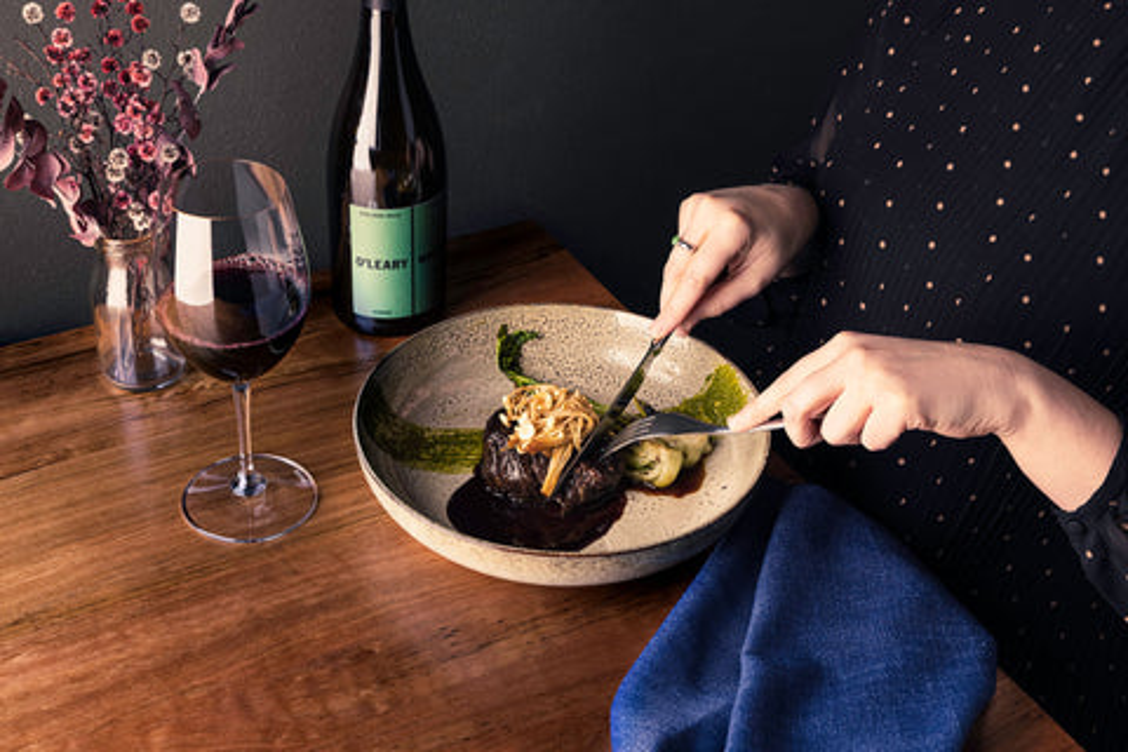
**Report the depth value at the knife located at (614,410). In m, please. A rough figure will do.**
Close to 1.00 metres.

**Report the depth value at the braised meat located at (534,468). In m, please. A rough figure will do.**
Close to 0.95 metres.

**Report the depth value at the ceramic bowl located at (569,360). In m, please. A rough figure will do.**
Close to 1.09 metres.

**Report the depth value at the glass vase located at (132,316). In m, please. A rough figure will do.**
Close to 1.02 metres.

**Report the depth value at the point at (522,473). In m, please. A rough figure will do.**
Close to 0.95 metres.

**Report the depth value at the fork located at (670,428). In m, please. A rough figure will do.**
Close to 0.95 metres.

